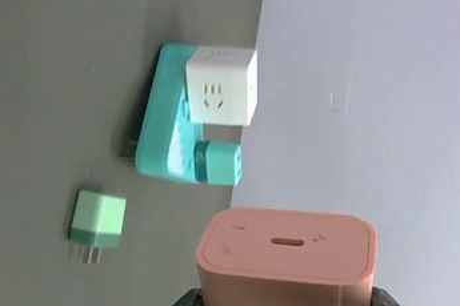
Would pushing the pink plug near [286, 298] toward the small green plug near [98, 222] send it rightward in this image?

no

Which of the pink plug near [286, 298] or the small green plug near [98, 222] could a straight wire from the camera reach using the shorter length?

the pink plug

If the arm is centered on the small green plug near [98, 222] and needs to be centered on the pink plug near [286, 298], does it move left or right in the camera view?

right

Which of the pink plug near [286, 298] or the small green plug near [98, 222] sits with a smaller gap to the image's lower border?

the pink plug

